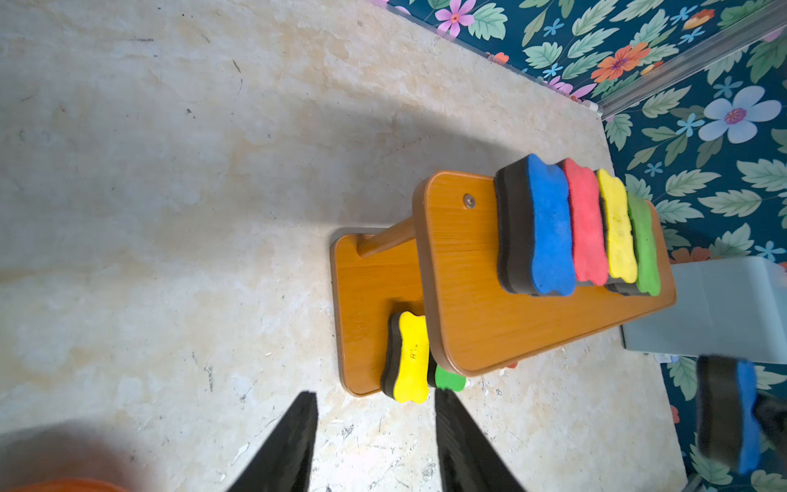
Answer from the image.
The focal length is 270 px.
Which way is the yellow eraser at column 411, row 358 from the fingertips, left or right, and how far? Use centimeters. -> right by 2.7 centimeters
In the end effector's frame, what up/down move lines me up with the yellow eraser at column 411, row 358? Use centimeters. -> down by 10.5 centimeters
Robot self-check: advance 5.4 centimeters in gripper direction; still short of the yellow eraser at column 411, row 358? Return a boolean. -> true
